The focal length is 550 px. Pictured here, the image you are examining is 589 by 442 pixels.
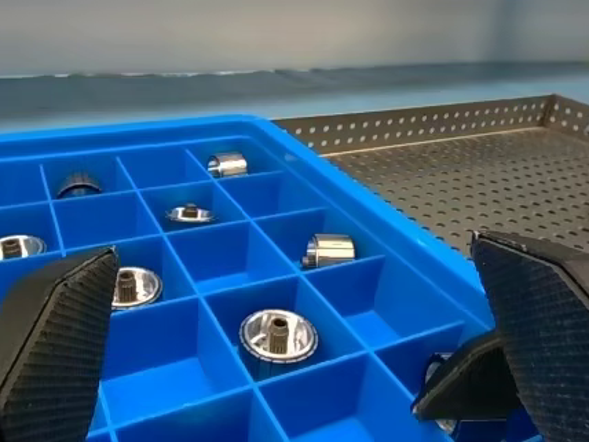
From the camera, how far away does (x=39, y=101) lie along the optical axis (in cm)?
54.4

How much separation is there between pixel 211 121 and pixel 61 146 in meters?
0.11

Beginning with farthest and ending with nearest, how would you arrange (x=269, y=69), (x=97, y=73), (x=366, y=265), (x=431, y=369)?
(x=269, y=69), (x=97, y=73), (x=366, y=265), (x=431, y=369)

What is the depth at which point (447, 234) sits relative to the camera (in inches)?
15.35

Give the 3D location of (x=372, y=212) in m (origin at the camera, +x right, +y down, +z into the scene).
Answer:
(0.040, -0.005, 0.289)

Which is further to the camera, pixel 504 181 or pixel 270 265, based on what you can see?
pixel 504 181

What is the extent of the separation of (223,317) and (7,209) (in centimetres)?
13.1

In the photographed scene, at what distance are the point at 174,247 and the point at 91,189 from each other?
78 millimetres

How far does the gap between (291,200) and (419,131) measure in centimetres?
25.1

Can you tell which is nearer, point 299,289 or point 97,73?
point 299,289

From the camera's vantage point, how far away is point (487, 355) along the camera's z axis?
0.19 meters

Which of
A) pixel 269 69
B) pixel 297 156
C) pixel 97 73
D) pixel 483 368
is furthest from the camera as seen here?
pixel 269 69

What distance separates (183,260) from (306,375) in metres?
0.11

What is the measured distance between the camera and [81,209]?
0.30 m

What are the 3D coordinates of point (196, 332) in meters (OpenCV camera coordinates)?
(-0.044, 0.050, 0.244)

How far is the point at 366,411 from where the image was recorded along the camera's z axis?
22.2 centimetres

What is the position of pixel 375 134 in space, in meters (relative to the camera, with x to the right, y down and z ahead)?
(0.077, -0.084, 0.530)

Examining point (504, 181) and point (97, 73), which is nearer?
point (504, 181)

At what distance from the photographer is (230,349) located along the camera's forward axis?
208mm

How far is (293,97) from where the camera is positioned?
2.167ft

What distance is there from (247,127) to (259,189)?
61mm

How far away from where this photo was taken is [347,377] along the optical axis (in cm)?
21.8

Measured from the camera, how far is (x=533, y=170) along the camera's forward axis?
0.53m
